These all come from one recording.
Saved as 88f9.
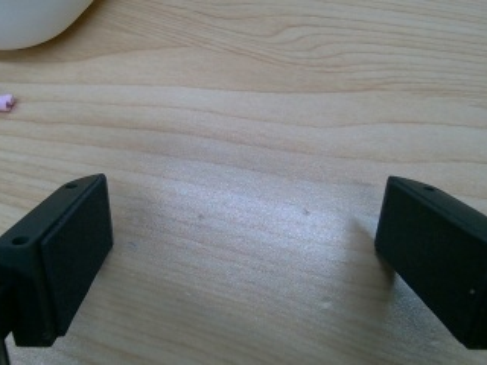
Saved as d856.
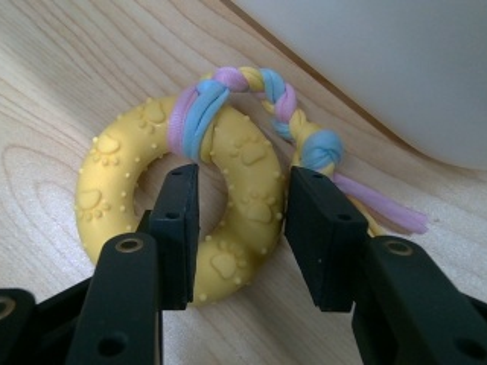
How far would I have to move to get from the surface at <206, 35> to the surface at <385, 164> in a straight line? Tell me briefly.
About 8.6 centimeters apart.
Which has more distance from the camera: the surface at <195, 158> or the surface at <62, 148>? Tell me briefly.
The more distant is the surface at <62, 148>.
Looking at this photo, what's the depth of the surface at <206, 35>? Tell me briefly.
About 13.4 centimeters.
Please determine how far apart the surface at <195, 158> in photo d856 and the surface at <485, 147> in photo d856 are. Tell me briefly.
Roughly 8.4 centimeters.
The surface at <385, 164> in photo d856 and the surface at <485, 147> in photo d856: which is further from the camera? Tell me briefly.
The surface at <385, 164> in photo d856 is more distant.
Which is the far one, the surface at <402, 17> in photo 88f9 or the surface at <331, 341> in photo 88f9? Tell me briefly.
The surface at <402, 17> in photo 88f9, it's more distant.
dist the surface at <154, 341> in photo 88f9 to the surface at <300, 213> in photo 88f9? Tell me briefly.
It's about 5.7 centimeters.
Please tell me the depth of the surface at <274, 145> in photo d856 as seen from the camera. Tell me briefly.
It's roughly 12.4 centimeters from the lens.
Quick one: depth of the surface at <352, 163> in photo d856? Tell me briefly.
Roughly 12.3 centimeters from the viewpoint.
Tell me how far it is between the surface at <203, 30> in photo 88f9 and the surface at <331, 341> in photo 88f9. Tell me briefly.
About 12.8 centimeters.
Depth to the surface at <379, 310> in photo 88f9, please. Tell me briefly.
Somewhere near 9.6 centimeters.
